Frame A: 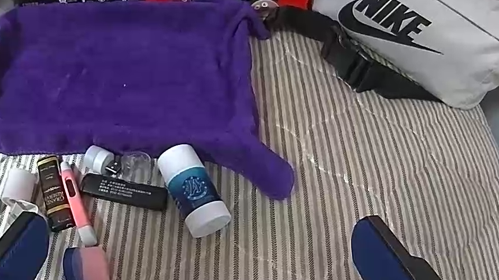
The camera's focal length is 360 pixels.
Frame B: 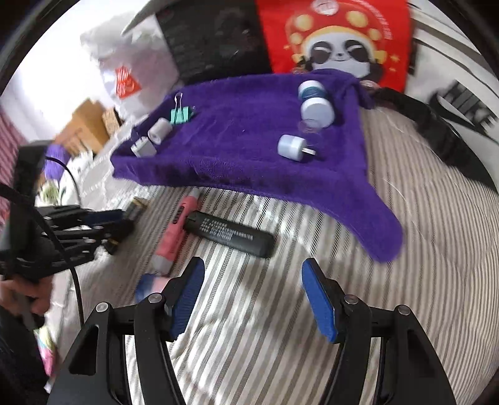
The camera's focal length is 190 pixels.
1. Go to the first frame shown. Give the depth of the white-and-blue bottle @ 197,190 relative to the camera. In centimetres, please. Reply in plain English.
It's about 27.7cm away.
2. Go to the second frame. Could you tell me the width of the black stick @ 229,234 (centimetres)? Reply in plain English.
I'd say 2.0cm.
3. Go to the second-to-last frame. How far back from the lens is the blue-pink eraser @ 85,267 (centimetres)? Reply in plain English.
Roughly 25.1cm.
